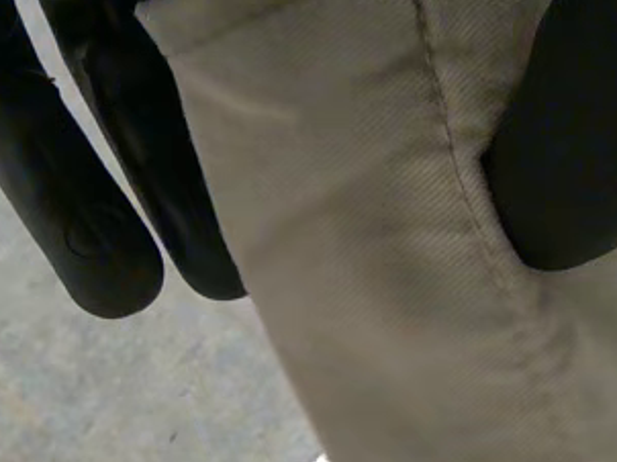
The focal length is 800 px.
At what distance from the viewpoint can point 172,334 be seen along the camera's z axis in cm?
62.3

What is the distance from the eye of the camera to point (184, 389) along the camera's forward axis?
62.8 centimetres

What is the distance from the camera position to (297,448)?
66.3cm

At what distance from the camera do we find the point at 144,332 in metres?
0.615

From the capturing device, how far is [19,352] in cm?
58.1

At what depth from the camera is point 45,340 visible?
58.8 cm
